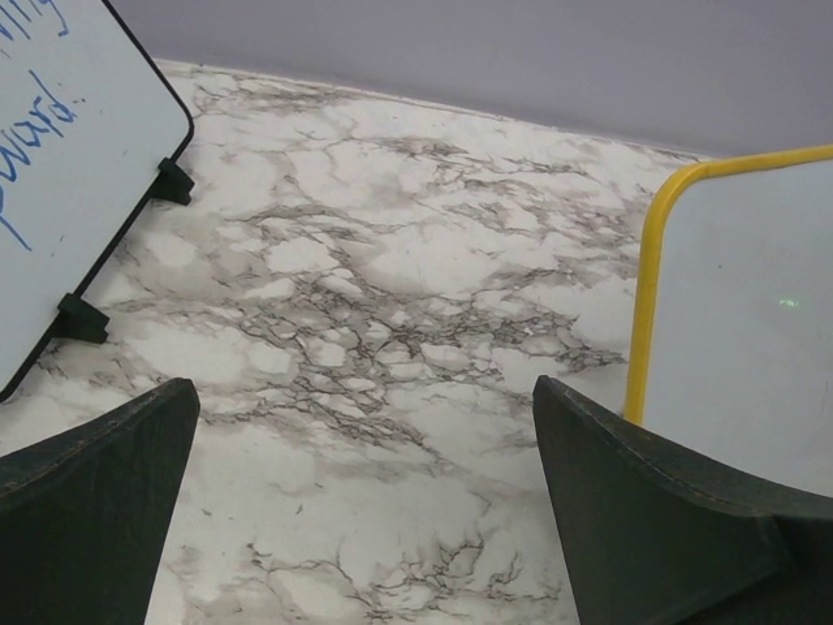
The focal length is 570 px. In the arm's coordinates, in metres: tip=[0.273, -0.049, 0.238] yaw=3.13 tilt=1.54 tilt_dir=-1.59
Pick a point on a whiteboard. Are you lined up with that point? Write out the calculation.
Whiteboard: pixel (11, 117)
Going straight down, the gripper lands at: (290, 590)
Offset right in the picture ≈ -0.208 m
Offset up in the picture ≈ 0.241 m
Picture right, in the arm's axes = (cos(yaw), sin(yaw)) = (cos(3.13), sin(3.13)) = (-1.000, 0.012)
Picture up, in the arm's axes = (-sin(yaw), cos(yaw)) = (-0.012, -1.000)
Move = offset right × picture right + offset up × picture up = -0.208 × (-1.000, 0.012) + 0.241 × (-0.012, -1.000) = (0.205, -0.243) m
Target = tip + move = (0.273, -0.049) + (0.205, -0.243) = (0.478, -0.292) m
Length of the move = √(0.205² + (-0.243)²) = 0.318 m
Lined up (within 0.02 m)? 0.318 ≥ 0.02, so no
